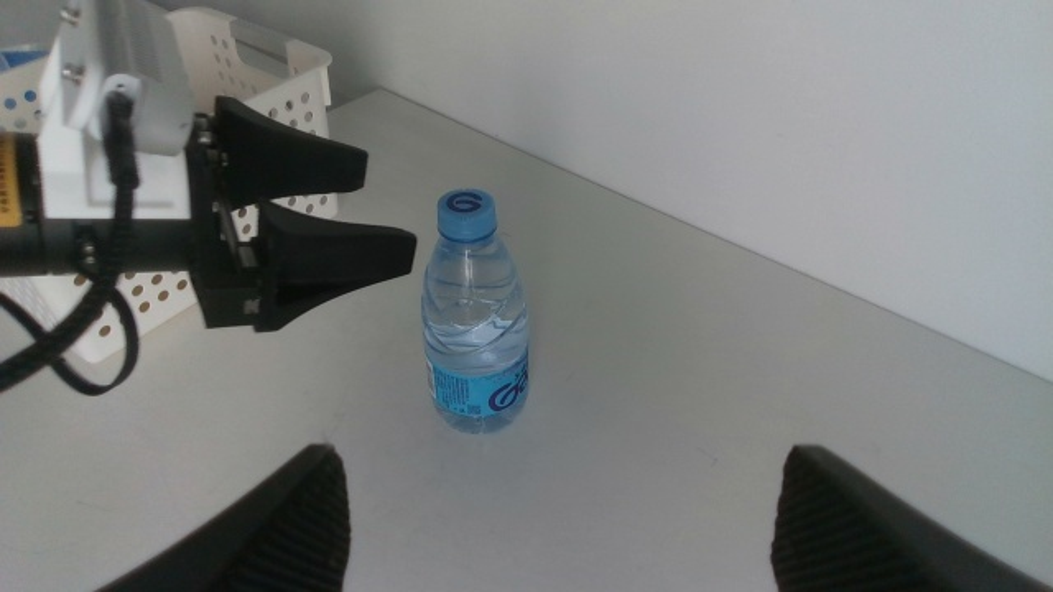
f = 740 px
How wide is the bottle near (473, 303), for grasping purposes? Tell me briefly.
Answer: 63 mm wide.
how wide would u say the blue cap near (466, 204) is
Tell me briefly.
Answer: 30 mm wide.
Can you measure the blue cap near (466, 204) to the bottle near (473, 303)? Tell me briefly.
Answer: Looks like 56 mm.
